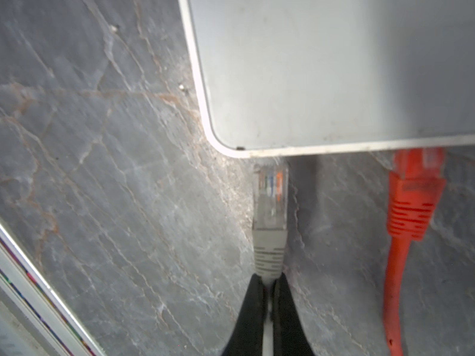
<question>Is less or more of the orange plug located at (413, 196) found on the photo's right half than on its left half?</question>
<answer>More</answer>
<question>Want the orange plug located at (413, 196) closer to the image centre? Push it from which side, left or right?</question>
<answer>Right</answer>
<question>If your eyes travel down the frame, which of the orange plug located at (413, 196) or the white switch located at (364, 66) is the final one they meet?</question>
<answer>The orange plug</answer>
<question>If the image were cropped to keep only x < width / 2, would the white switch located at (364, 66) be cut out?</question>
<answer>Yes</answer>
